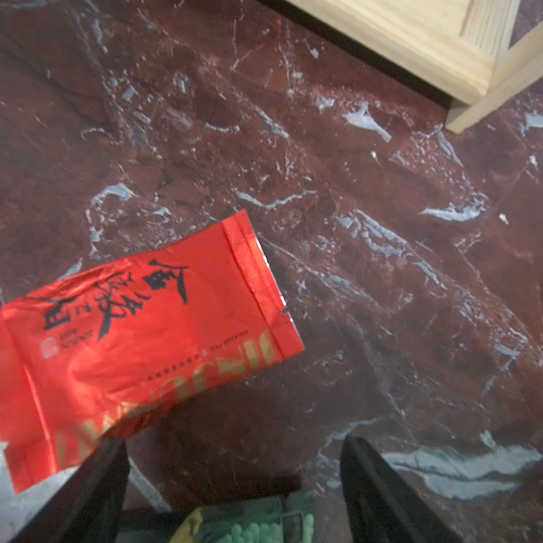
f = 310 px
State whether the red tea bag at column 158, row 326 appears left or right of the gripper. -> Left.
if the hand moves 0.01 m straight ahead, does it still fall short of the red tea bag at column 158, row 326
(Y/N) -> Y.
